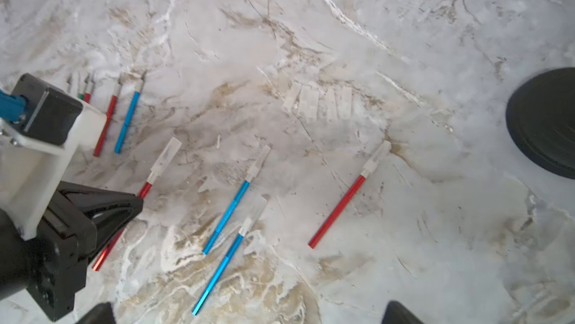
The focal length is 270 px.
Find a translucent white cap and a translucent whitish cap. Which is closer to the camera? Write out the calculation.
Translucent white cap: pixel (256, 167), depth ≈ 33.8 cm
Translucent whitish cap: pixel (174, 145), depth ≈ 38.3 cm
Comparison: 33.8 < 38.3
Closer: translucent white cap
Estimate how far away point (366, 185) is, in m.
0.311
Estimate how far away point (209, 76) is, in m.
0.409
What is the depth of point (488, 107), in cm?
30.9
